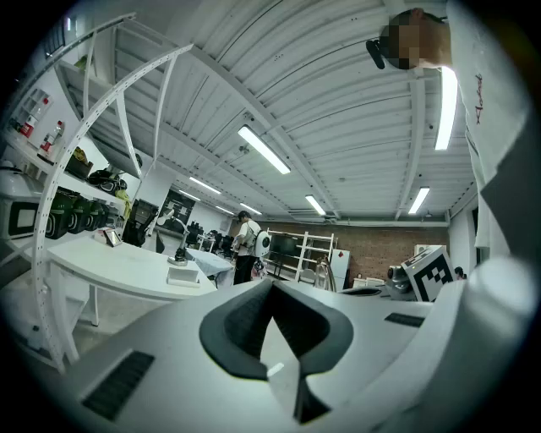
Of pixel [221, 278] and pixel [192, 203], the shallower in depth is pixel [221, 278].
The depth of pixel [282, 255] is 16 feet.
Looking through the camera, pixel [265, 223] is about 20 feet away.
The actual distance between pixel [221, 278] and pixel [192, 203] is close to 14 feet.
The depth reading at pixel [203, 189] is 16 feet.
